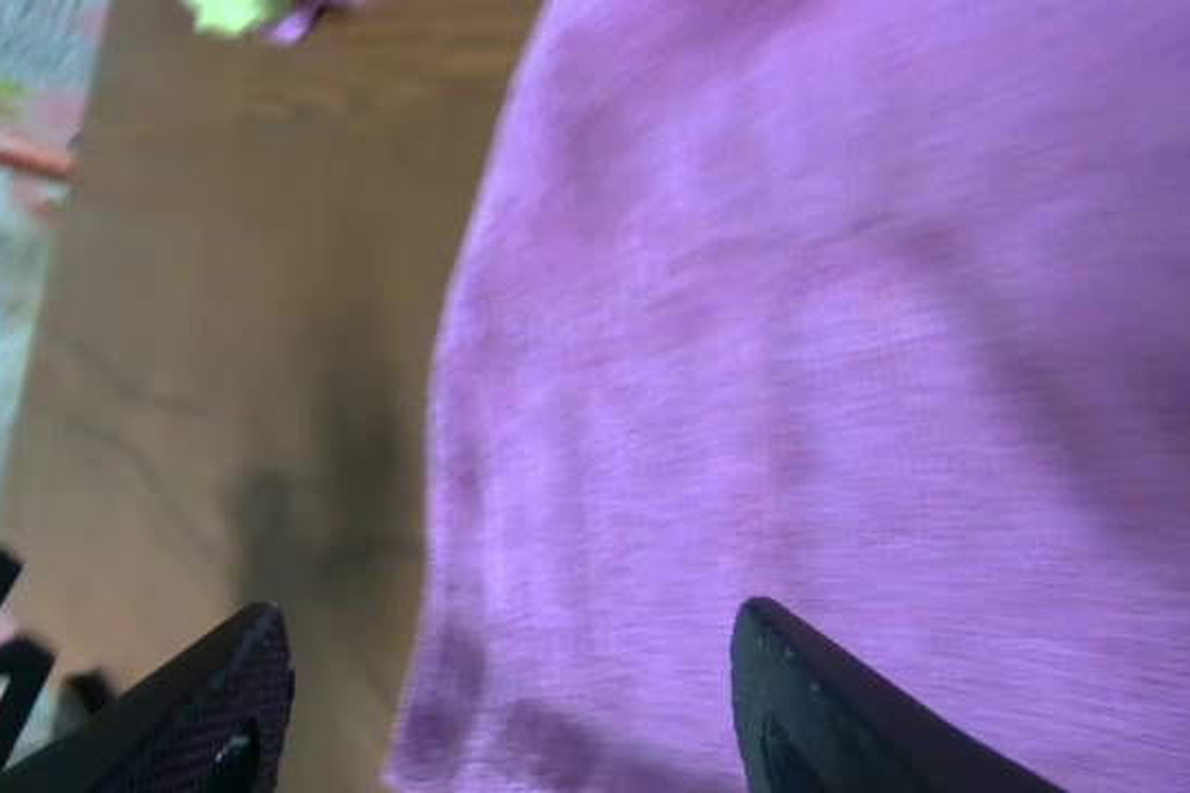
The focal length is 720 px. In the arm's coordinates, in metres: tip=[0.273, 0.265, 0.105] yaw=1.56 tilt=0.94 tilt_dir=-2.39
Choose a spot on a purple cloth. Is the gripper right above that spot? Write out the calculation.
Purple cloth: at (823, 382)
Going straight down, the gripper lands at: (820, 603)
Offset right in the picture ≈ 0.005 m
Offset up in the picture ≈ 0.055 m
Picture right, in the arm's axes = (cos(yaw), sin(yaw)) = (cos(1.56), sin(1.56)) = (0.011, 1.000)
Picture up, in the arm's axes = (-sin(yaw), cos(yaw)) = (-1.000, 0.011)
Move = offset right · picture right + offset up · picture up = 0.005 · (0.011, 1.000) + 0.055 · (-1.000, 0.011) = (-0.055, 0.006) m
Goal = tip + move = (0.273, 0.265) + (-0.055, 0.006) = (0.218, 0.271) m
Length of the move = √((-0.055)² + 0.006²) = 0.055 m
Lined up (within 0.02 m)? 0.055 ≥ 0.02, so no
